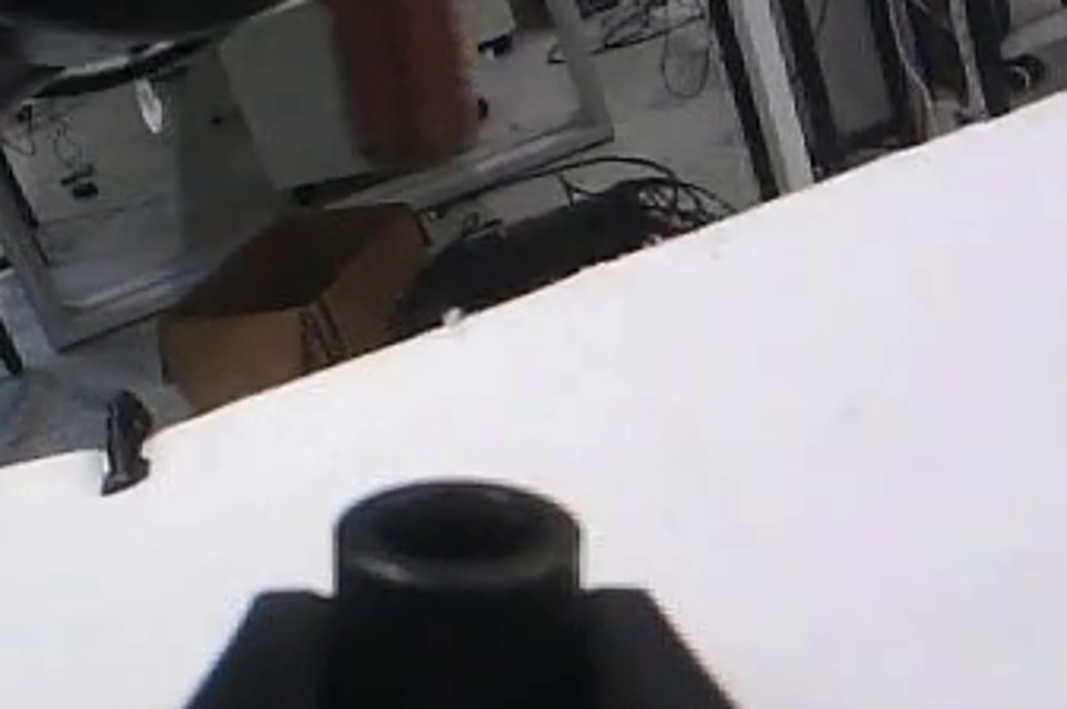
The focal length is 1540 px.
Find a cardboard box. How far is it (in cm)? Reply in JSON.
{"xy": [273, 337], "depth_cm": 206.3}
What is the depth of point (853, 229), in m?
0.685
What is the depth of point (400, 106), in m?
0.101
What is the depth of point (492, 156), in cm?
300.8
